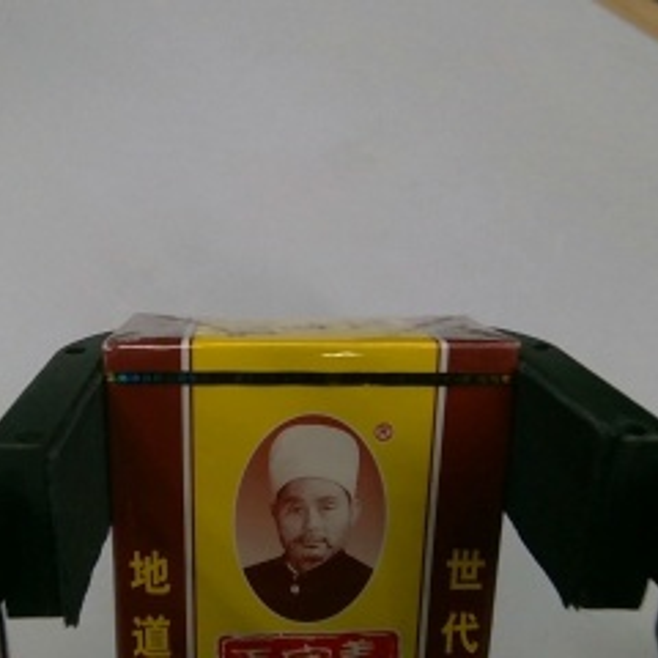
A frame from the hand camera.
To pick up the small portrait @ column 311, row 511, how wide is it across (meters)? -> 0.019 m.
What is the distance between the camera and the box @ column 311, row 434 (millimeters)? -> 75 mm.
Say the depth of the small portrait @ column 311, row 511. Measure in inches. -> 3.0 in.
